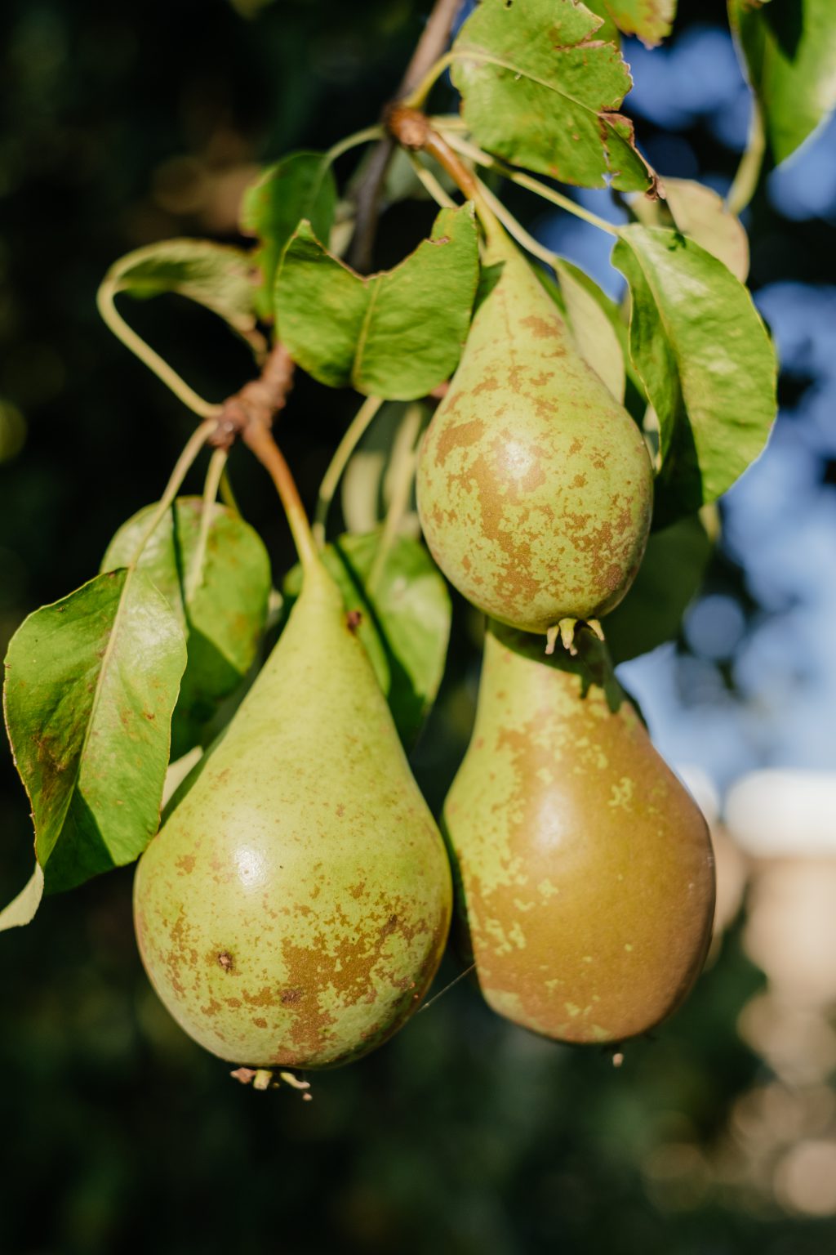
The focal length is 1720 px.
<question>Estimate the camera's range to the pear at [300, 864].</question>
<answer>0.345 m</answer>
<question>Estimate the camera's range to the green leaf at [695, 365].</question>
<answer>0.372 m</answer>
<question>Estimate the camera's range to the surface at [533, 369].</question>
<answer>0.351 m</answer>
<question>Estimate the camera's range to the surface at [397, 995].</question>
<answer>0.356 m</answer>
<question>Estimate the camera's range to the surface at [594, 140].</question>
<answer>0.363 m</answer>
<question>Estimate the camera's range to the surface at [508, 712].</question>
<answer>0.405 m</answer>
